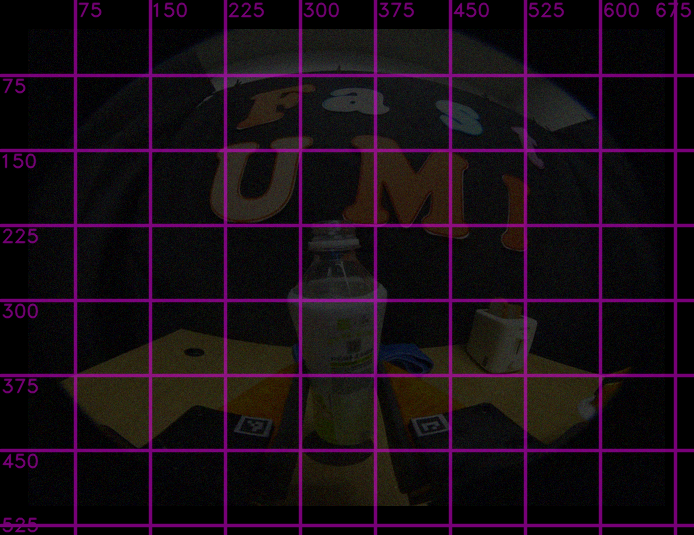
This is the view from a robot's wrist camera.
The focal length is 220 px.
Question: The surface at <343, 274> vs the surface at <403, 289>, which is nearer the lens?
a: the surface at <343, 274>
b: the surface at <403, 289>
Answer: a

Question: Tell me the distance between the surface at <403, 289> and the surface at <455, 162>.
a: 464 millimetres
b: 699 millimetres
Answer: a

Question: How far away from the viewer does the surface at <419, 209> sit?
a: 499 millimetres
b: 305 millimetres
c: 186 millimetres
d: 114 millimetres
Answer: a

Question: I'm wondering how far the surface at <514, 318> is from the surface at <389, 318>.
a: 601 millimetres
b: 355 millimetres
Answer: b

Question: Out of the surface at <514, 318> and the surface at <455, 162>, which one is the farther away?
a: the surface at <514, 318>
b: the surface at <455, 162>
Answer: b

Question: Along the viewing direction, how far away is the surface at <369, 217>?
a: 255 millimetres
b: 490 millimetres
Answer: b

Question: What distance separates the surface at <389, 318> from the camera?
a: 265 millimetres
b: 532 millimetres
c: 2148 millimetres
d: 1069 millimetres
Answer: b

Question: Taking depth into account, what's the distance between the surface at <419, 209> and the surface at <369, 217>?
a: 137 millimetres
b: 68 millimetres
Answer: a

